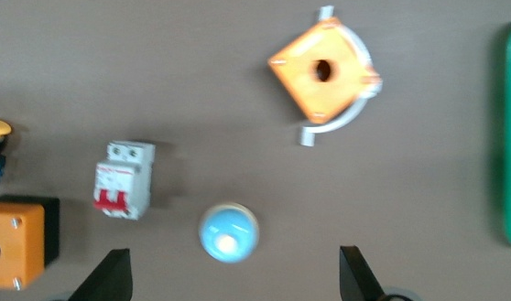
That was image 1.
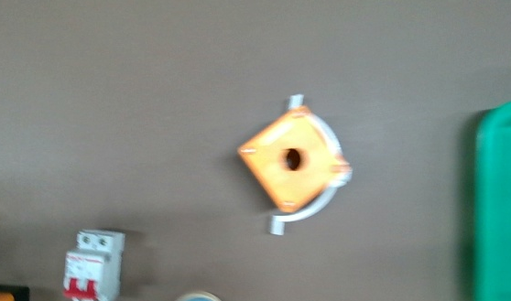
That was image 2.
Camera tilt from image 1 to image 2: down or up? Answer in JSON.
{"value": "up"}
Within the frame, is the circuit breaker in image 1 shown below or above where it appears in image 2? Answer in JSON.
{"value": "above"}
